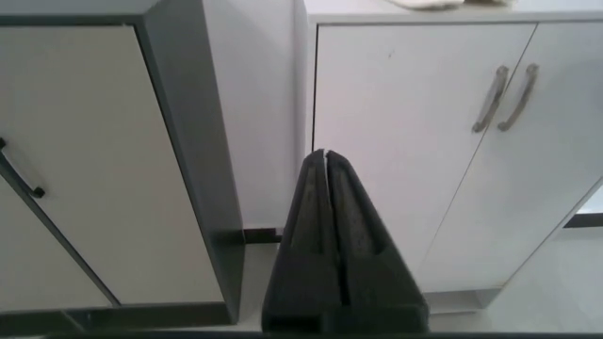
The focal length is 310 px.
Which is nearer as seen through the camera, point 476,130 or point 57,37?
point 57,37

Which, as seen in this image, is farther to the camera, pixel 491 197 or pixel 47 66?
pixel 491 197

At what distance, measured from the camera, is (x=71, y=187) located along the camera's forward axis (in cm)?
41.6

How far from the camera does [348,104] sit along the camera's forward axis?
1.238ft

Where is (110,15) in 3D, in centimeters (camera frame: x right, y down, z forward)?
(-18.5, -15.4, 29.6)

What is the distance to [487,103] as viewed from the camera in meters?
0.38

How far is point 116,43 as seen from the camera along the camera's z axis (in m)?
0.30

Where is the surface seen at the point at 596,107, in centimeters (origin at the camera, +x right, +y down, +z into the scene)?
(38.5, -8.6, 39.7)

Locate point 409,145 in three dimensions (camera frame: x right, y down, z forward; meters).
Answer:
(0.149, -0.039, 0.422)

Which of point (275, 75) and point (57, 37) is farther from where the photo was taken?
point (275, 75)

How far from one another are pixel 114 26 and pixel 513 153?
1.706ft

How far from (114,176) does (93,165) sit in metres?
0.03

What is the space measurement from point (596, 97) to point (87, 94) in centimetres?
60.9

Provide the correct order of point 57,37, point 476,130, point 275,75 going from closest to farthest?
point 57,37, point 476,130, point 275,75

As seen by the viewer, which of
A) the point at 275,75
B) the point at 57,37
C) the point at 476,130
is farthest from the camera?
the point at 275,75

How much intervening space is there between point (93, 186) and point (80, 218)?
0.273 feet

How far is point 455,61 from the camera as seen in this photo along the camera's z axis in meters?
0.34

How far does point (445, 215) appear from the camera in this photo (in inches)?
21.08

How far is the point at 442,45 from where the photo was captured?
33.1 cm

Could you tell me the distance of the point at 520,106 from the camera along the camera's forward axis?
1.242ft

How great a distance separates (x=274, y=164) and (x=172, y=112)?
1.388ft

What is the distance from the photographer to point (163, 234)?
48.7cm

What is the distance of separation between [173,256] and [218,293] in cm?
14.7
